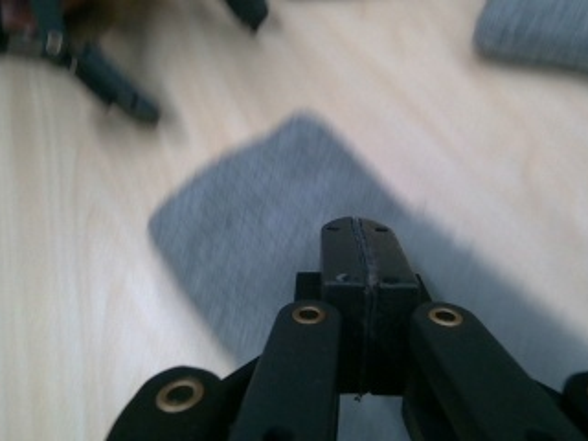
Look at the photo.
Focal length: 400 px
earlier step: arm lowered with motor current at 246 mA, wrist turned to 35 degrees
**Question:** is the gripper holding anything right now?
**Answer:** it doesn't look like there's anything between the fingers, though they're right over the grey fabric.

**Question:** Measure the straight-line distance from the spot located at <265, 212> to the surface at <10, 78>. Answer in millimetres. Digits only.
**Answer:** 188

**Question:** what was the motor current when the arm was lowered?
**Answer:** 246 mA

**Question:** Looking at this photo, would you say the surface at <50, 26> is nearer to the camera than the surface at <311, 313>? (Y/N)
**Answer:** N

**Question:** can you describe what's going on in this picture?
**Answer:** a black gripper reaches in from the bottom over a piece of grey fabric on a light wood-look surface. part of another grey fabric item shows at the top right, and some dark mechanical parts that look like another gripper are at the top left. the background is fairly blurry.

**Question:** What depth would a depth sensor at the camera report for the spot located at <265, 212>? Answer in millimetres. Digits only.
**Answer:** 165

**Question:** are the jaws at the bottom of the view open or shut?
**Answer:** they're shut, with the two tips pressed together.

